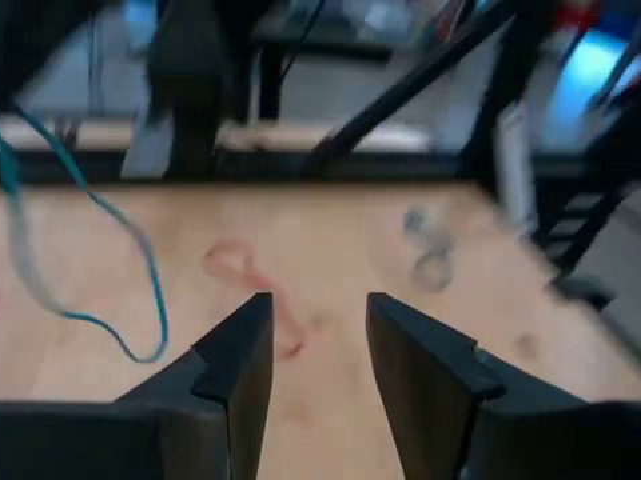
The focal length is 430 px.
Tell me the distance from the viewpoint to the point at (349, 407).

Approx. 30 centimeters

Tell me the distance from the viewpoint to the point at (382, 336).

Approx. 10 centimeters

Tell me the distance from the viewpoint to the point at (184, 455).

Approx. 4 centimeters

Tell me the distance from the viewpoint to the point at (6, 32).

Approx. 14 centimeters

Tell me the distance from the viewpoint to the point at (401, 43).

Approx. 90 centimeters

